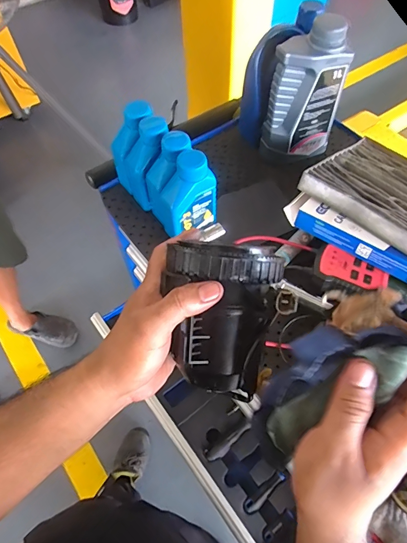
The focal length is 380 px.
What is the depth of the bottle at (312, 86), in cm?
61.3
